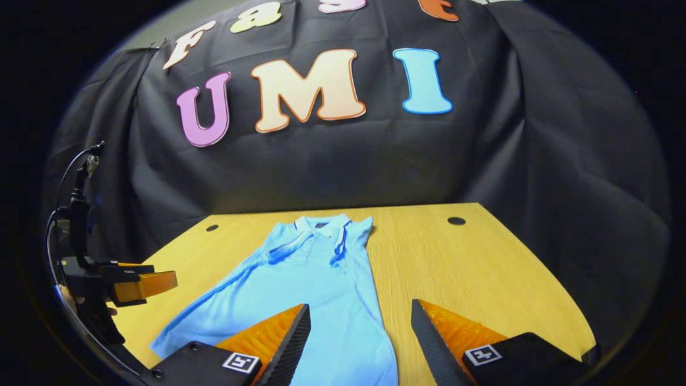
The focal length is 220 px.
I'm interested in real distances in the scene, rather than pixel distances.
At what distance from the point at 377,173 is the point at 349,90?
0.320 meters

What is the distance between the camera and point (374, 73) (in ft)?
1.885

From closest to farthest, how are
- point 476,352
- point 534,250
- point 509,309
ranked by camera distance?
point 476,352 → point 509,309 → point 534,250

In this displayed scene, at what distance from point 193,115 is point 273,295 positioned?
72.7cm

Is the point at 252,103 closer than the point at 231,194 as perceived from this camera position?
Yes

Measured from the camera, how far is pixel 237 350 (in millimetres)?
66

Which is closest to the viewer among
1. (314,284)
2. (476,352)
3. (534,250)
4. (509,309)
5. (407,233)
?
(476,352)

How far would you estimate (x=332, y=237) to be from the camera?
53.5 centimetres

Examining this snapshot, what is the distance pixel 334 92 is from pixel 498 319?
750 mm

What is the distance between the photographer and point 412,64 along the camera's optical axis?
0.551 m

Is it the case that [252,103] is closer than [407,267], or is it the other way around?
[407,267]

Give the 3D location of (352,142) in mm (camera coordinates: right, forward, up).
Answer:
(28, 645, 182)

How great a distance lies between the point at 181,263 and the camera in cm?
46.4

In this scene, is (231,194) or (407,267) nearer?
(407,267)

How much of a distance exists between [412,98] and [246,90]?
21.70 inches

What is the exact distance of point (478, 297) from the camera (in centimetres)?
25.7

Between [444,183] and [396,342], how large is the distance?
0.598 meters

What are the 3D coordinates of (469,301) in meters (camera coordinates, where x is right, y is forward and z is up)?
(0.208, 0.256, -0.197)

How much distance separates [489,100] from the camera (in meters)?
0.550

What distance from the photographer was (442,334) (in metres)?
0.077

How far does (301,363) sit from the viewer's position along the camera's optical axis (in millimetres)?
194

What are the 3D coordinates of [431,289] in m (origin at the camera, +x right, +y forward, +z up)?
(0.155, 0.307, -0.188)

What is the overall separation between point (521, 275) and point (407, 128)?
556 millimetres
